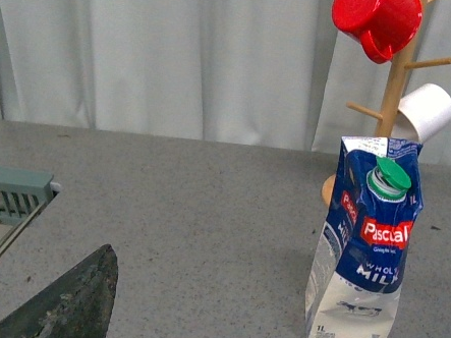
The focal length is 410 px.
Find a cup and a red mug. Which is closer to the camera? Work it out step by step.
Cup: at (426, 109), depth ≈ 51.5 cm
Red mug: at (379, 12), depth ≈ 40.1 cm
Compare the depths: 40.1 < 51.5
Answer: red mug
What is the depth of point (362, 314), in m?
0.35
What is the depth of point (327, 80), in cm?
63.6
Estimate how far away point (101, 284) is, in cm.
8.8
